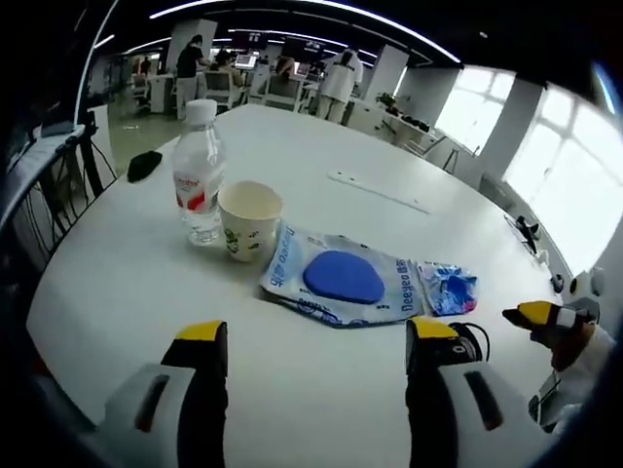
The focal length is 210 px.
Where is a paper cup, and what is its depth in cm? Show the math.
Pixel: (249, 205)
Endpoints: (246, 181), (260, 255)
Size in pixels = sqrt((260 - 246)^2 + (255 - 181)^2) = 75 px
Physical size ≈ 9.0 cm
Distance from the camera = focal length * physical size / size in pixels = 210 * 9.0 / 75 = 25.2 cm
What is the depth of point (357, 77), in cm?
203.5
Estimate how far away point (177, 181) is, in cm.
16.8
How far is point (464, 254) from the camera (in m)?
0.416
